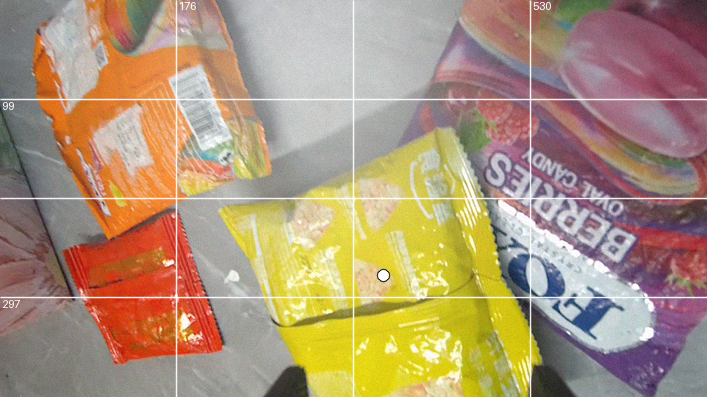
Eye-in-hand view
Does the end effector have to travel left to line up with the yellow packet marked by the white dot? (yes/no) Yes.
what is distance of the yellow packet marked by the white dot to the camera 17.0 cm.
